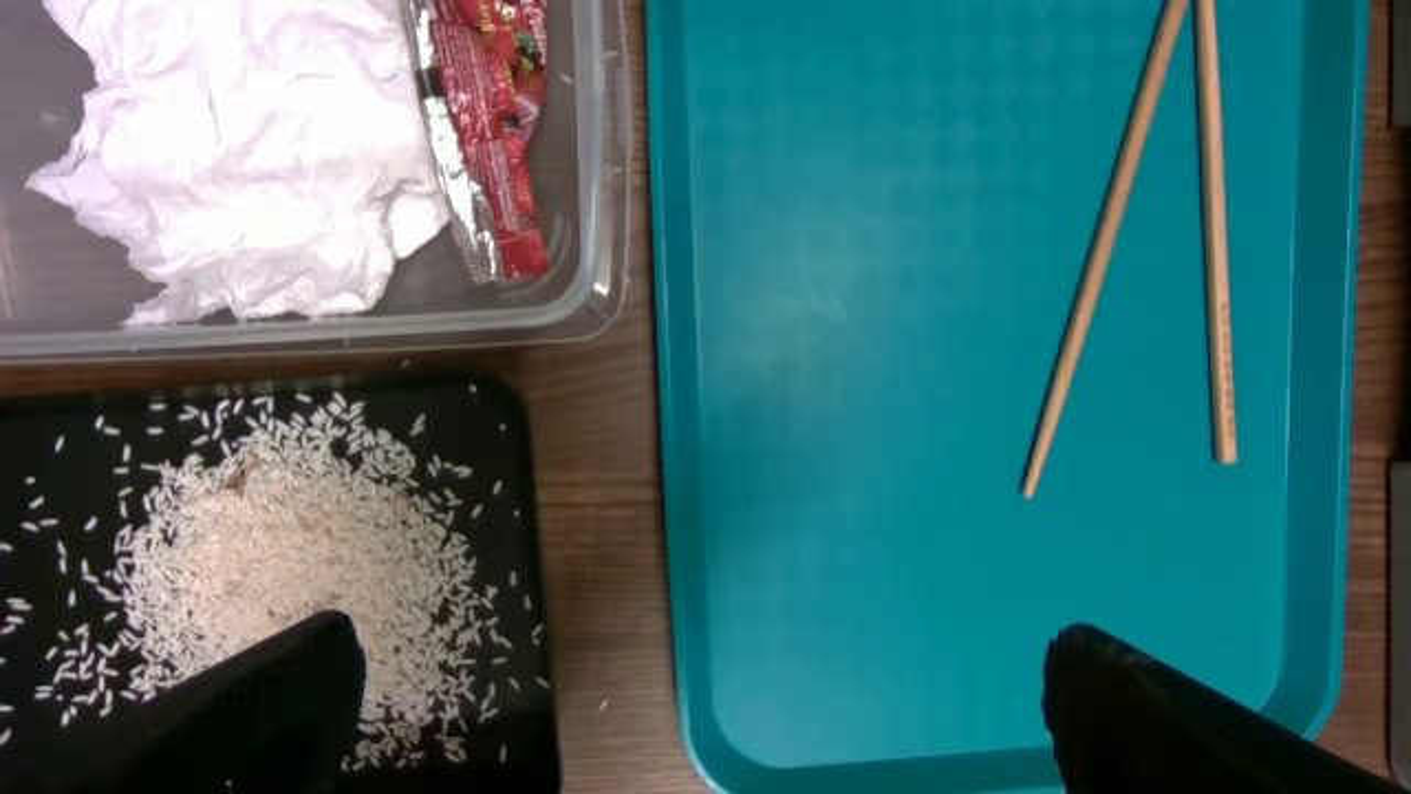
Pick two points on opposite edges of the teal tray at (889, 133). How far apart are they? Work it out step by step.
Physical span ≈ 30.3 cm
Edge pixels: (662, 397), (1348, 397)
Apparent span = 1348 - 662 = 686 px
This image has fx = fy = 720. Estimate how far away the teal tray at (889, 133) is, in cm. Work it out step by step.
Distance = focal length × physical span / apparent span = 720 × 30.3 / 686 = 31.8 cm
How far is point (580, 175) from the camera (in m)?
0.292
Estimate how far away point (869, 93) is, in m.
0.303
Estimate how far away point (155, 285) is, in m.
0.285
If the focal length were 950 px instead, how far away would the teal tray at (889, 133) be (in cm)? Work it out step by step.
Distance = focal length × physical span / apparent span = 950 × 30.3 / 686 = 42.0 cm
